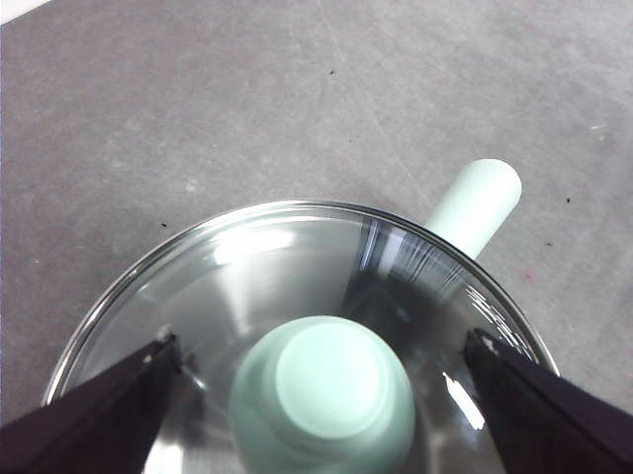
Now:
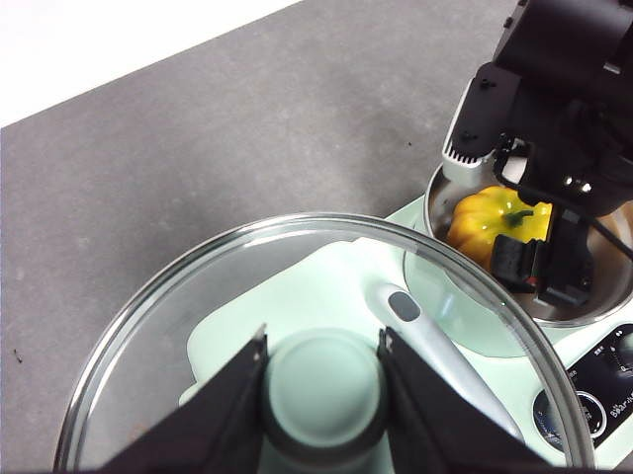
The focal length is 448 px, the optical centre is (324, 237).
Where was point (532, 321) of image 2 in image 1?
moved
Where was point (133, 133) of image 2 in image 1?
out of view
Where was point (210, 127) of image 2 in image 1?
out of view
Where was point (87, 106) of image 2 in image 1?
out of view
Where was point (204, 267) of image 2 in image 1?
moved
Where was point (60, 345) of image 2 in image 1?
out of view
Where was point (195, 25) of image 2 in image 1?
out of view
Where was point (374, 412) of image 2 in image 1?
moved
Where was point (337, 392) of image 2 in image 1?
moved
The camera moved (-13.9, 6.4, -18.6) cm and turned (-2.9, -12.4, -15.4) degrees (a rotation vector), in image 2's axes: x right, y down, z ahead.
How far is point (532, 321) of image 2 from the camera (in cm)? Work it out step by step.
Same point in image 1: it moved, so can't triangulate
Estimated depth: about 15.3 cm
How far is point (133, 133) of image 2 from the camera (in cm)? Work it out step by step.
Same point in image 1: out of view, so can't triangulate
Estimated depth: about 52.8 cm
